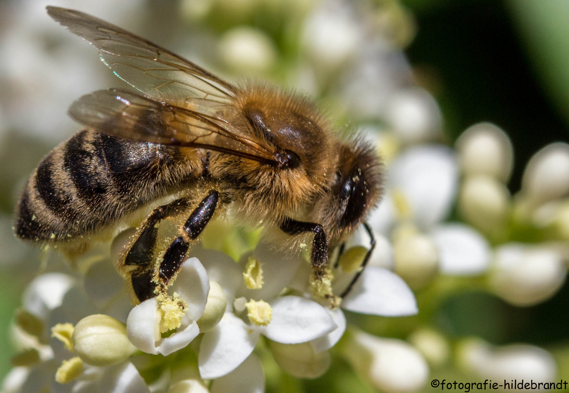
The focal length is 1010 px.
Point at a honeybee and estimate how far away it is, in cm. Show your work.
Location: (193, 162)
Edges: (51, 151), (381, 182)
Span in the image = √((381 - 51)² + (182 - 151)²) = 331 px
Actual span ≈ 1.2 cm
Distance = focal length × actual span / span in the image = 1010 × 1.2 / 331 = 3.7 cm
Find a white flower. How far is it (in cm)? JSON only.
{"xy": [282, 309], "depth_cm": 3.5}
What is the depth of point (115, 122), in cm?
3.2
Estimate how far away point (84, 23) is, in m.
0.037
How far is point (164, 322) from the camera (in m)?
0.033
